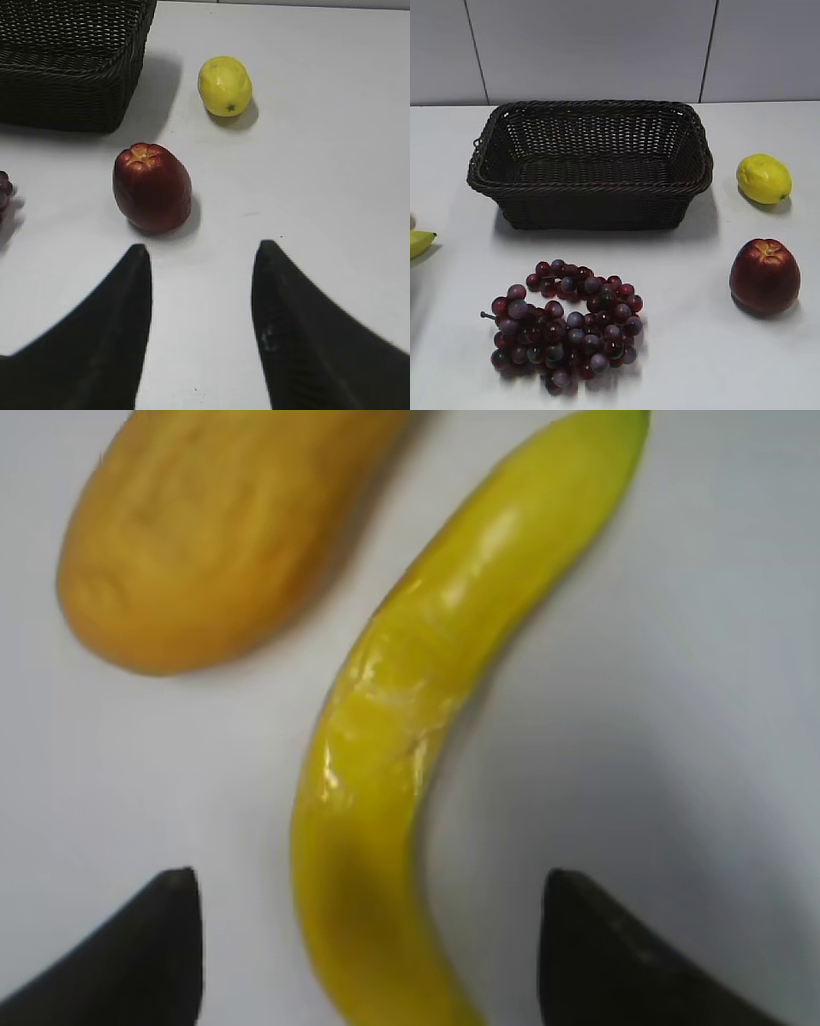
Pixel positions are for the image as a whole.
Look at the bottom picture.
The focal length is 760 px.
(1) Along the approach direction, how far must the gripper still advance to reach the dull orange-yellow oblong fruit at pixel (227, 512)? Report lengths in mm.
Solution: Counting only the direction the gripper points, the dull orange-yellow oblong fruit at pixel (227, 512) is ahead of the jaw tips by 65 millimeters.
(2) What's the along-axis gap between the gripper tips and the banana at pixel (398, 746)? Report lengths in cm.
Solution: The gripper's remaining advance to be level with the banana at pixel (398, 746) is 7 centimeters.
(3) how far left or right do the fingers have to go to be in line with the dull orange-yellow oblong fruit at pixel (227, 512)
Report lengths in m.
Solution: The side offset from the fingertips to the dull orange-yellow oblong fruit at pixel (227, 512) works out to 0.03 meters to the left.
